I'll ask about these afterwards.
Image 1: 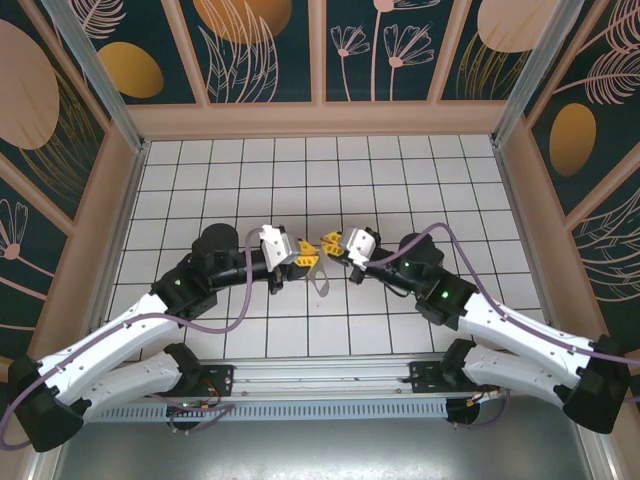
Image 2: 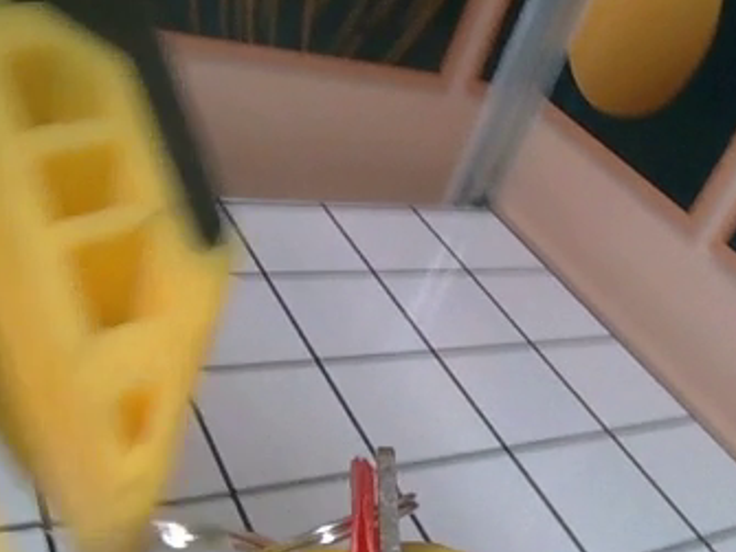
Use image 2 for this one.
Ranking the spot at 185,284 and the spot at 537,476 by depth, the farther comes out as the spot at 537,476.
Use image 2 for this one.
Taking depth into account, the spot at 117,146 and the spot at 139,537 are 4.4 cm apart.
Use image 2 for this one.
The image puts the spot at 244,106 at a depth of 77.2 cm.
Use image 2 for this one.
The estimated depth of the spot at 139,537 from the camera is 9.0 cm.
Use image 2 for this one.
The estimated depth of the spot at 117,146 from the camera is 10.1 cm.
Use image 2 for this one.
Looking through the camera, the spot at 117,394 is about 9.1 cm away.
